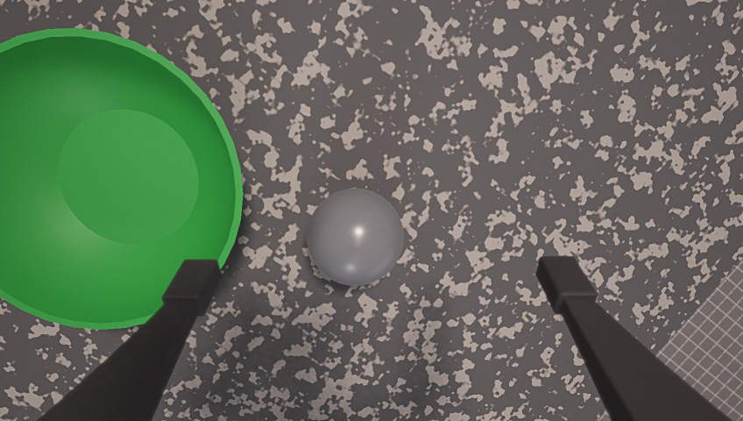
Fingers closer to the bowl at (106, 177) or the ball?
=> The ball.
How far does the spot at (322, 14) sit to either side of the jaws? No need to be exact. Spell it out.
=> Three centimetres to the left.
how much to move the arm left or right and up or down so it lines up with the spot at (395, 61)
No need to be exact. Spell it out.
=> One centimetre to the right / three centimetres up.
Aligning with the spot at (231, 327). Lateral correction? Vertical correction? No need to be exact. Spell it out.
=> Eight centimetres to the left / ten centimetres down.
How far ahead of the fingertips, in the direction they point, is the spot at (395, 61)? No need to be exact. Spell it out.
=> Thirteen centimetres.
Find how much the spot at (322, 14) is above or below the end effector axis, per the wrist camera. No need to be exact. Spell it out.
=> Five centimetres up.
